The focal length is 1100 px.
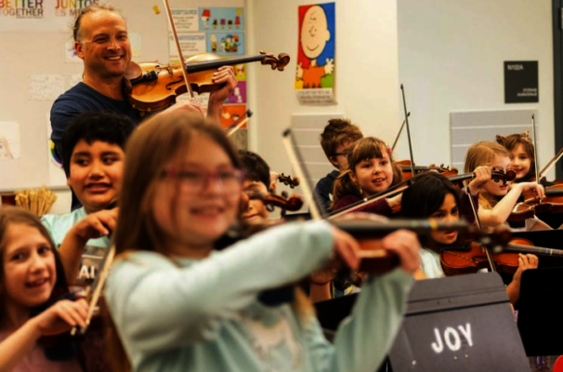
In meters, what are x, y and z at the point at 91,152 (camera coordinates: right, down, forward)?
(-0.43, -0.07, 2.54)

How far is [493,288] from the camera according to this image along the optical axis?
2.67 m

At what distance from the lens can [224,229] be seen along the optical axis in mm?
1540

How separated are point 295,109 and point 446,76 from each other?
1.12 metres

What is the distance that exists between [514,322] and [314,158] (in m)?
4.12

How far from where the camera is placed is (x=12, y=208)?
2.38 metres

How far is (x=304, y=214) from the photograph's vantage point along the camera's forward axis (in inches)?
78.3

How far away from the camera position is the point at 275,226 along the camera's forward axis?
151 centimetres

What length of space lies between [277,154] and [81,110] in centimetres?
401

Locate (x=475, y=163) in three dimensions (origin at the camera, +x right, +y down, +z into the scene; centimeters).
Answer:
(86, -10, 484)

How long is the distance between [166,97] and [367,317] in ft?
7.19

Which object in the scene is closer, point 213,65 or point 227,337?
point 227,337

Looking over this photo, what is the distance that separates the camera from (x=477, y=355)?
2.57 metres

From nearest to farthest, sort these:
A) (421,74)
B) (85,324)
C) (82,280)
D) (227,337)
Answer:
(227,337) < (85,324) < (82,280) < (421,74)

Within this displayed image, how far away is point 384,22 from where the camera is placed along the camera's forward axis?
20.0 feet

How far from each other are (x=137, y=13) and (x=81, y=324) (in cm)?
513

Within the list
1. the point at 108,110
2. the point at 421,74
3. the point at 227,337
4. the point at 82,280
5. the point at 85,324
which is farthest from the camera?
the point at 421,74

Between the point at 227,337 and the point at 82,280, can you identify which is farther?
the point at 82,280

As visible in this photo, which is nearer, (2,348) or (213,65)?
(2,348)

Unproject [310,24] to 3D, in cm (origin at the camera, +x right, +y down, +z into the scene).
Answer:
(18, -97, 666)

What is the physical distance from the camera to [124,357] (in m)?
1.77

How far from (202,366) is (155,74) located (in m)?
2.23

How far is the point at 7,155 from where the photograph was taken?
6.71 metres
